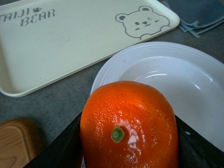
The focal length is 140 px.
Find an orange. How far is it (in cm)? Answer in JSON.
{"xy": [129, 122], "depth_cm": 7.1}
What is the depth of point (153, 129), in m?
0.07
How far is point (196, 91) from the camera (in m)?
0.20
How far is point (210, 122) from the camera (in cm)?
18.2
